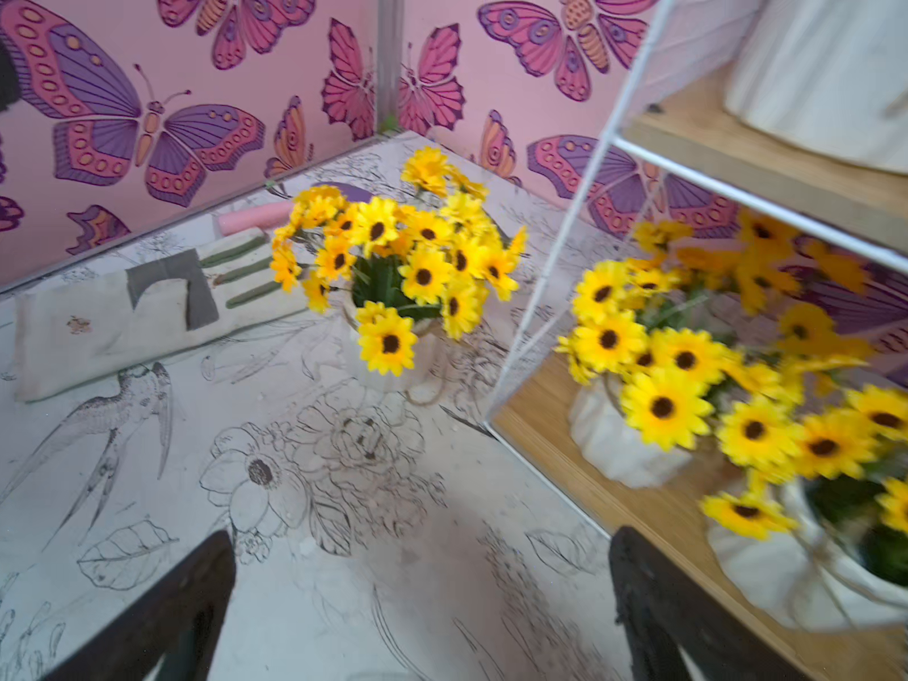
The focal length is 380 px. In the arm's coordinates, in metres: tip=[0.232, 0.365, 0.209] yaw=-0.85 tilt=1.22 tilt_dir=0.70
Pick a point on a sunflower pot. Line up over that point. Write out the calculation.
Sunflower pot: pixel (797, 573)
Spot straight below the gripper: (403, 653)
Error right in the image ≈ 0.227 m
Error up in the image ≈ 0.033 m
Image right, in the arm's axes = (cos(yaw), sin(yaw)) = (cos(-0.85), sin(-0.85)) = (0.660, -0.751)
Image up, in the arm's axes = (-sin(yaw), cos(yaw)) = (0.751, 0.660)
Move = error right * image right + error up * image up = 0.227 * (0.660, -0.751) + 0.033 * (0.751, 0.660) = (0.175, -0.149) m
Goal = tip + move = (0.232, 0.365) + (0.175, -0.149) = (0.407, 0.216) m
Distance to move = sqrt(0.175^2 + (-0.149)^2) = 0.230 m
Lined up before moving (within 0.02 m)? 0.230 >= 0.02, so no
